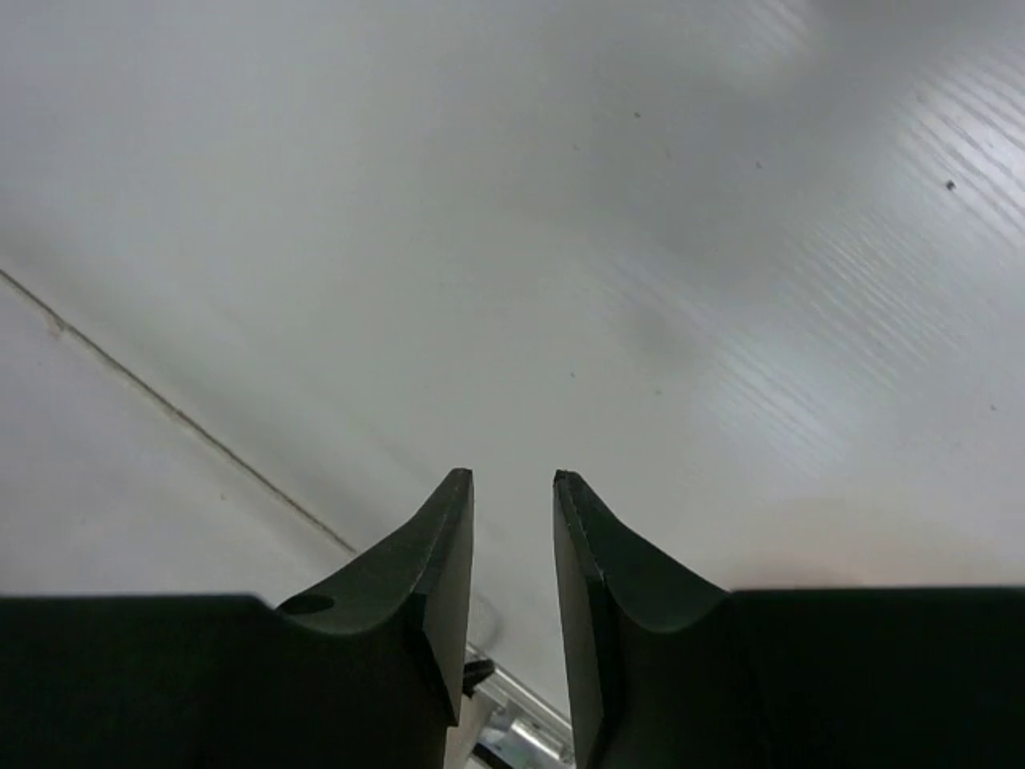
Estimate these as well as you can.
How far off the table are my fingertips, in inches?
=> 6 inches
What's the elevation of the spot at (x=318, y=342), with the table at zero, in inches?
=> 0 inches
